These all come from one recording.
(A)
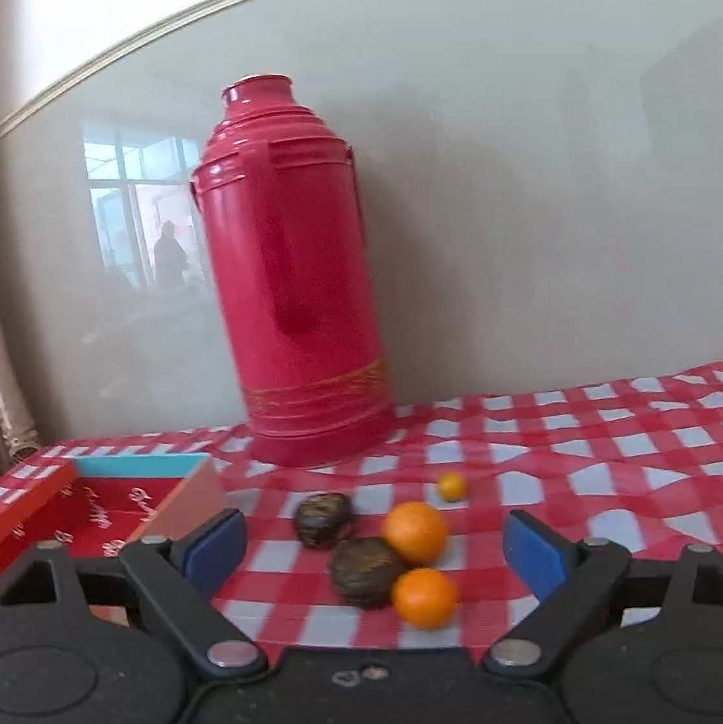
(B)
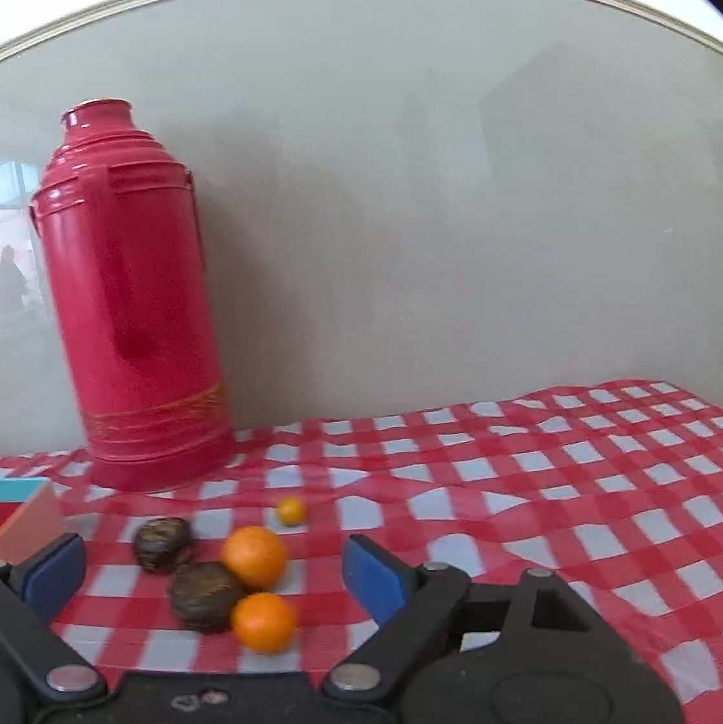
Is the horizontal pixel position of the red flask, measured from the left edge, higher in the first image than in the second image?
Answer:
Yes.
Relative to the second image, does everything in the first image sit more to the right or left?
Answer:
Right.
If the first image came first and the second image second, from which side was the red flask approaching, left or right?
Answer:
Right.
